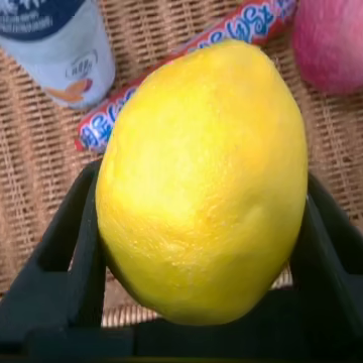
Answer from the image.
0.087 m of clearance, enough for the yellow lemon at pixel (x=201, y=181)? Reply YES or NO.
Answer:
YES
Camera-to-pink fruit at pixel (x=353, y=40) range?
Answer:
Close to 0.177 m.
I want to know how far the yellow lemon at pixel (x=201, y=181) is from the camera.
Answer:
I'd say 0.078 m.
